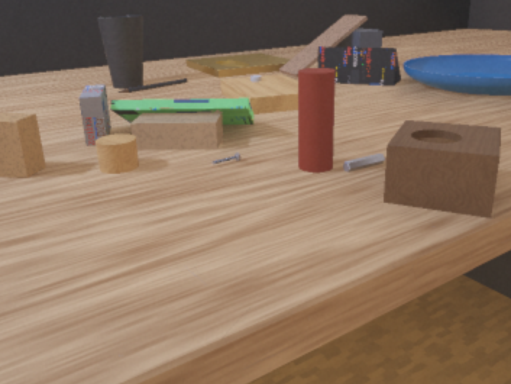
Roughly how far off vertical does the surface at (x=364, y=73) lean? roughly 0 degrees
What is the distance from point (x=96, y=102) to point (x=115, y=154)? roughly 3.8 inches
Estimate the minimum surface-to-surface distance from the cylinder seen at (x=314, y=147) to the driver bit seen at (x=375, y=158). roughly 0.3 inches
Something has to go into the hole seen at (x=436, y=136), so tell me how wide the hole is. roughly 1.3 inches
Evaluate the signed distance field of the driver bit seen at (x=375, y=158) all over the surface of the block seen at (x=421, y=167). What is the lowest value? roughly 0.7 inches
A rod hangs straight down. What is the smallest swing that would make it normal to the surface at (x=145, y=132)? roughly 90 degrees
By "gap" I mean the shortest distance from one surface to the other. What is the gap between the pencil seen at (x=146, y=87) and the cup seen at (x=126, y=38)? roughly 1.0 inches
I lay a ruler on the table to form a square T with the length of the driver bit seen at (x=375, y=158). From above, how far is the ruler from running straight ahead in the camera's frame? roughly 30 degrees
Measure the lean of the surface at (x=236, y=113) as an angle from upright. roughly 61 degrees
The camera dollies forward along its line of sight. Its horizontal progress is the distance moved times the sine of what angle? roughly 67 degrees
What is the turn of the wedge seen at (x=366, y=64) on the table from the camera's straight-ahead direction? roughly 63 degrees
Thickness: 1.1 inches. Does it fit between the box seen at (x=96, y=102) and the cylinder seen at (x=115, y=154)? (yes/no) yes
